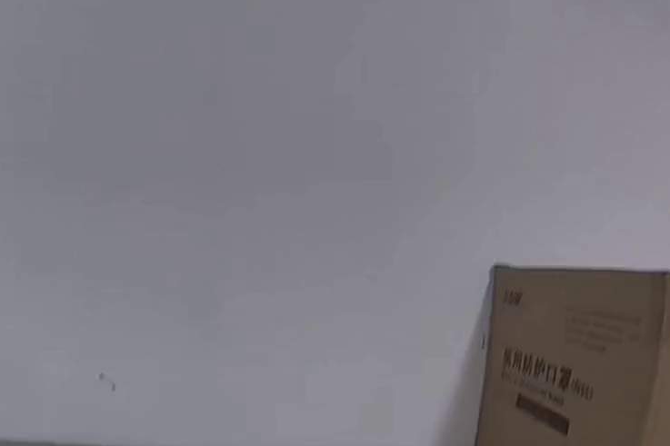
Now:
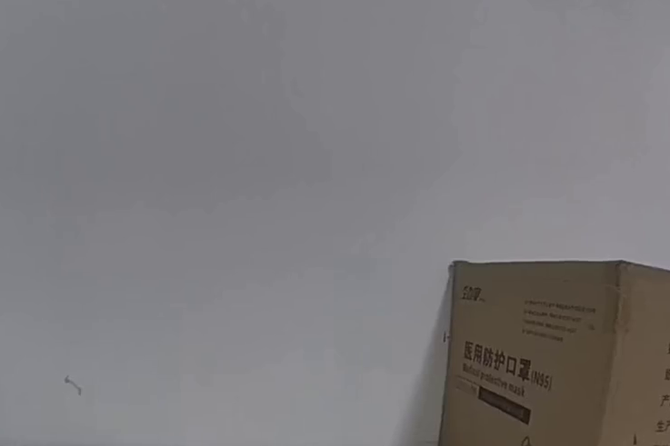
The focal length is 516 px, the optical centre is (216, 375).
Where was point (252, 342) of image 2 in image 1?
[289, 343]
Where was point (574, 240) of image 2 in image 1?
[615, 246]
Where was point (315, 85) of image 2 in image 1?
[357, 83]
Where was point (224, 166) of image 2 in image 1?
[264, 163]
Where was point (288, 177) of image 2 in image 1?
[329, 176]
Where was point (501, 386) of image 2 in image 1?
[540, 395]
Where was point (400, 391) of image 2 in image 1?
[437, 396]
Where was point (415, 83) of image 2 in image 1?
[457, 82]
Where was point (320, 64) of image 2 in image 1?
[362, 61]
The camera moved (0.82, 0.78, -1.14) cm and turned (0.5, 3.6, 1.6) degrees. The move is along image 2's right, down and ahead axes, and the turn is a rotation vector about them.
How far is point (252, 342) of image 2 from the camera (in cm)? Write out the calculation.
Same point in image 1: (289, 343)
Lens distortion: small
Corrected for the turn = (289, 343) rotated by (-0.5, -3.6, -1.6) degrees = (255, 346)
Shift in y = 346 - 342 = 4 px, too small to triangulate
Depth by eye ≈ 121.5 cm
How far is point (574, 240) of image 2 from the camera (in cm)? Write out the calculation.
Same point in image 1: (615, 246)
Lens distortion: too large to triangulate
Depth by eye ≈ 113.4 cm
